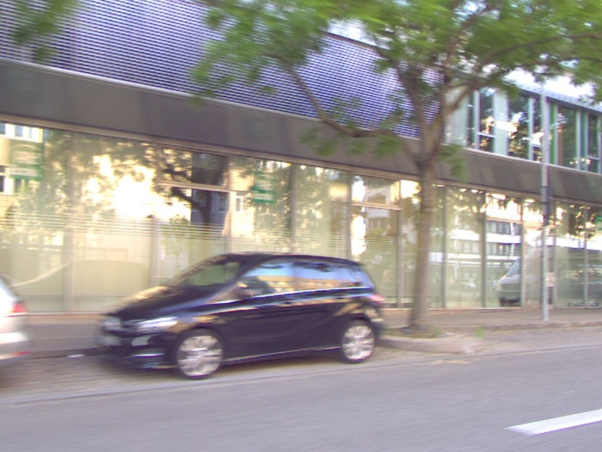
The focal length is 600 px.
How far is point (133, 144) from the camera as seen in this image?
40.6ft

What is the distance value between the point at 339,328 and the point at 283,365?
113 centimetres

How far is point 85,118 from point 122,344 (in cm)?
564

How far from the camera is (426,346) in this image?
399 inches

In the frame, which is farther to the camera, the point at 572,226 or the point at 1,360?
the point at 572,226

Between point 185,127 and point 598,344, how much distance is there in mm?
8802

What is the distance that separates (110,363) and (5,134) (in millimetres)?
5950

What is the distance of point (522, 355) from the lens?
10219 millimetres

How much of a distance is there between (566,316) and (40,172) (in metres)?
13.3

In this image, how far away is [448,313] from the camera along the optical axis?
51.9 feet

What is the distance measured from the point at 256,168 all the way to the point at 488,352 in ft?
21.1

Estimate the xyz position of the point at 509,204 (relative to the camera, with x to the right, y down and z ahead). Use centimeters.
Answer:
(713, -67, 2241)

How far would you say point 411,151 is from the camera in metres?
12.9

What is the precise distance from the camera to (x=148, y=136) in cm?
1223

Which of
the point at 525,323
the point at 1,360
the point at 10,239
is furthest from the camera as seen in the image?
the point at 525,323

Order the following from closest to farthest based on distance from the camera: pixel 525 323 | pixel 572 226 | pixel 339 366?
pixel 339 366
pixel 525 323
pixel 572 226

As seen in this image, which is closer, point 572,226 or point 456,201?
point 456,201

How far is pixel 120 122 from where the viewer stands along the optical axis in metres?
11.6

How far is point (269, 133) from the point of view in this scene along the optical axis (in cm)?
1312

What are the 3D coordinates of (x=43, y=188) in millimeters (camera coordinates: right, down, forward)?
(-5009, -716, 11100)

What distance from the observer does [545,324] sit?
1525cm

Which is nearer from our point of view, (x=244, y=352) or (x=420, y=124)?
(x=244, y=352)

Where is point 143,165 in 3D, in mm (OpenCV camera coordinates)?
(-3789, -1412, 14071)
